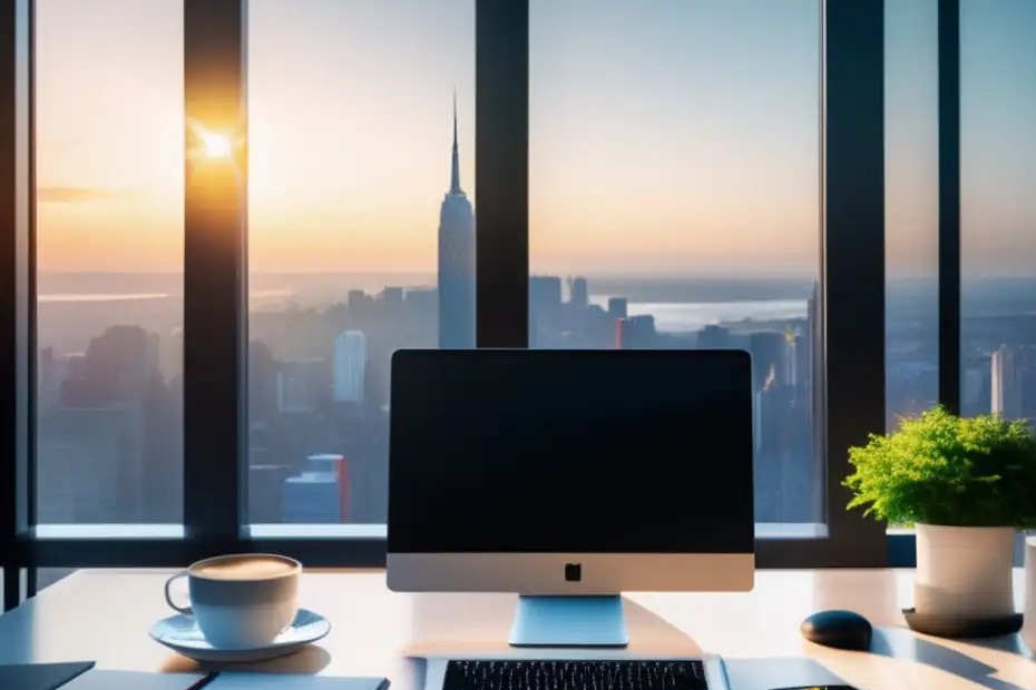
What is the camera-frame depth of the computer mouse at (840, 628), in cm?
155.9
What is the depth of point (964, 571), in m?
1.637
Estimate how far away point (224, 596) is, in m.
1.442
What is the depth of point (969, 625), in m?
1.618
